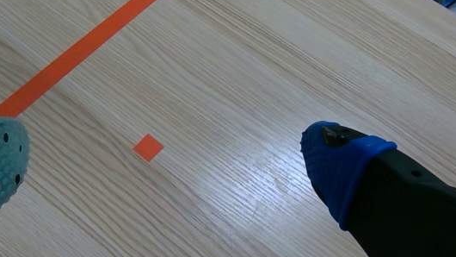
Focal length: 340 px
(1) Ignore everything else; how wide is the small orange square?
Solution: around 2 cm
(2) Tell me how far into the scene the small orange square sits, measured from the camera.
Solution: around 30 cm
